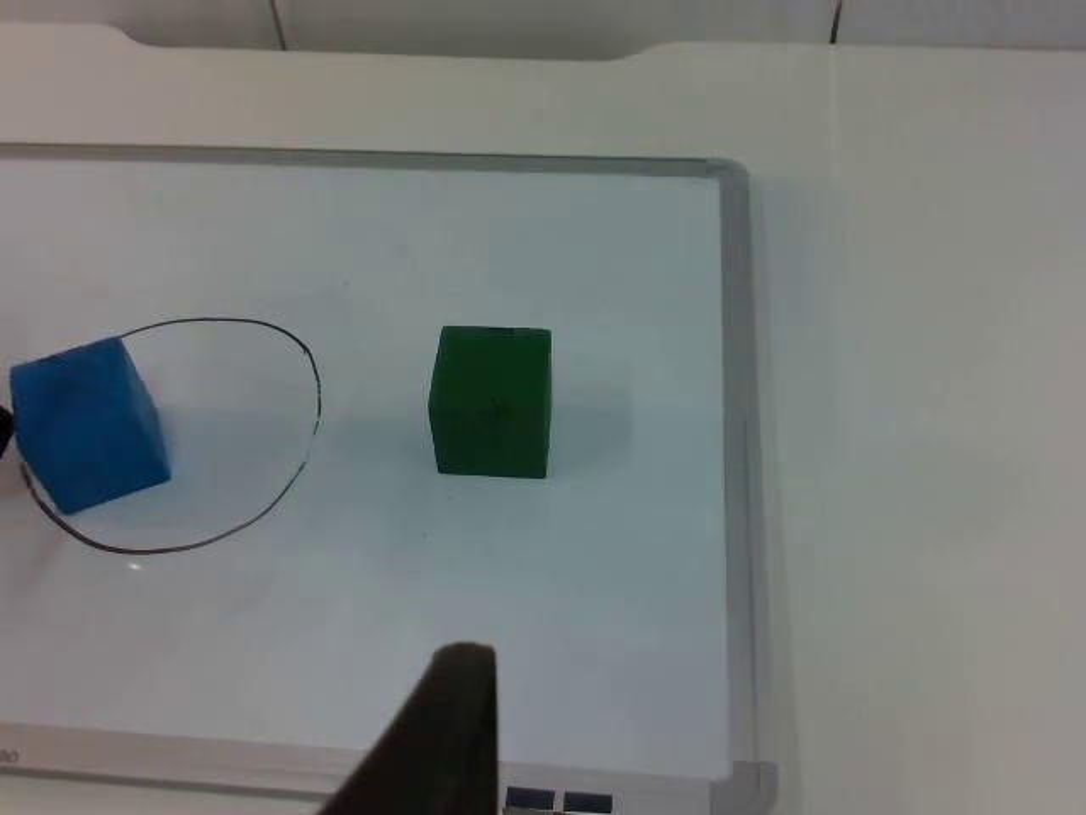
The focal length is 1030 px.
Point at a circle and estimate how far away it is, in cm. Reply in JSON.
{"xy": [314, 387], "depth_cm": 50.5}
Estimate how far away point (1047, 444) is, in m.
0.47
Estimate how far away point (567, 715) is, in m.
0.39
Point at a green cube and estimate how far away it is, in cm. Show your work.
Location: (494, 403)
Opposite edges: (487, 476), (492, 329)
Size in pixels = √((492 − 487)² + (476 − 329)²) = 147 px
Real size ≈ 6.6 cm
Distance from the camera = focal length × real size / size in pixels = 1030 × 6.6 / 147 = 46.2 cm
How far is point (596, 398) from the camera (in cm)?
49.3
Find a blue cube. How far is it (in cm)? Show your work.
Location: (90, 427)
Opposite edges: (62, 352), (111, 500)
Size in pixels = √((111 − 62)² + (500 − 352)²) = 156 px
Real size ≈ 6.8 cm
Distance from the camera = focal length × real size / size in pixels = 1030 × 6.8 / 156 = 44.9 cm
